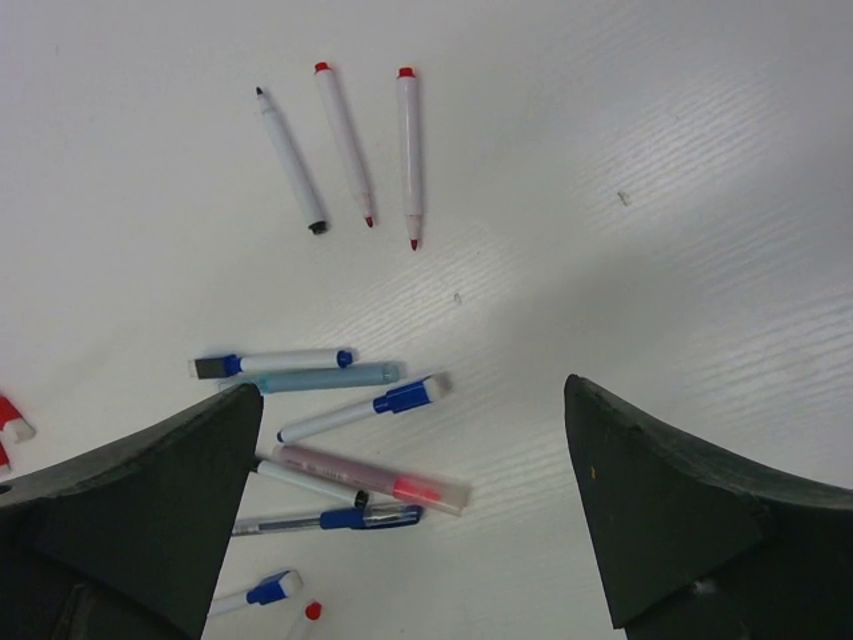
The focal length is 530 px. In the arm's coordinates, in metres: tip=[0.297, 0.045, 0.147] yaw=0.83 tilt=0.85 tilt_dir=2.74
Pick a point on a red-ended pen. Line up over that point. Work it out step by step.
Red-ended pen: at (407, 83)
Going straight down, the gripper lands at: (507, 341)
Gap right in the image ≈ -0.047 m
Gap up in the image ≈ 0.127 m
Image right, in the arm's axes = (cos(yaw), sin(yaw)) = (cos(0.83), sin(0.83)) = (0.675, 0.738)
Image up, in the arm's axes = (-sin(yaw), cos(yaw)) = (-0.738, 0.675)
Move = gap right * image right + gap up * image up = -0.047 * (0.675, 0.738) + 0.127 * (-0.738, 0.675) = (-0.125, 0.051) m
Goal = tip + move = (0.297, 0.045) + (-0.125, 0.051) = (0.172, 0.096) m
Distance to move = sqrt((-0.125)^2 + 0.051^2) = 0.135 m
Lined up before the move (within 0.02 m)? 0.135 >= 0.02, so no
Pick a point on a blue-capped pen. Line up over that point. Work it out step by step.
Blue-capped pen: at (387, 516)
Going straight down, the gripper lands at: (507, 341)
Gap right in the image ≈ -0.067 m
Gap up in the image ≈ -0.100 m
Image right, in the arm's axes = (cos(yaw), sin(yaw)) = (cos(0.83), sin(0.83)) = (0.675, 0.738)
Image up, in the arm's axes = (-sin(yaw), cos(yaw)) = (-0.738, 0.675)
Move = gap right * image right + gap up * image up = -0.067 * (0.675, 0.738) + (-0.100) * (-0.738, 0.675) = (0.029, -0.117) m
Goal = tip + move = (0.297, 0.045) + (0.029, -0.117) = (0.326, -0.072) m
Distance to move = sqrt(0.029^2 + (-0.117)^2) = 0.121 m
Lined up before the move (within 0.02 m)? 0.121 >= 0.02, so no
